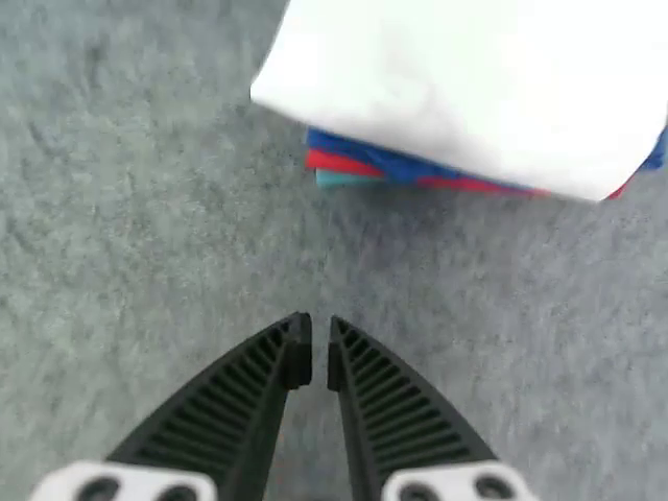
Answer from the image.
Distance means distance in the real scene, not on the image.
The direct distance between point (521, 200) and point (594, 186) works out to 6.6 centimeters.
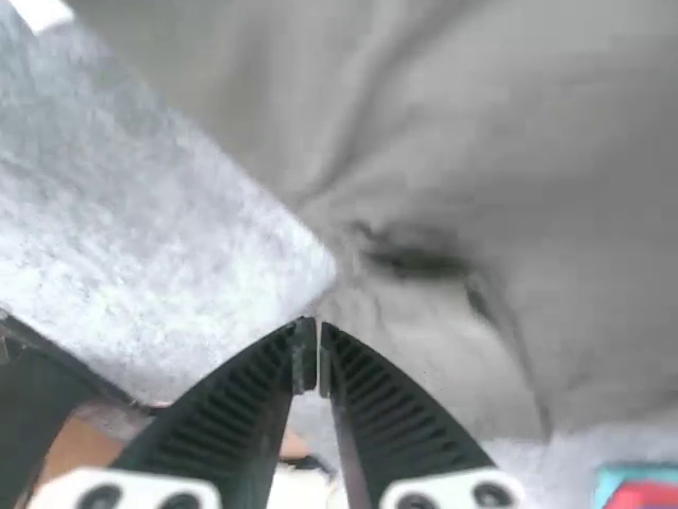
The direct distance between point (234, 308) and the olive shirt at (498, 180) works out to 11.7 centimeters.
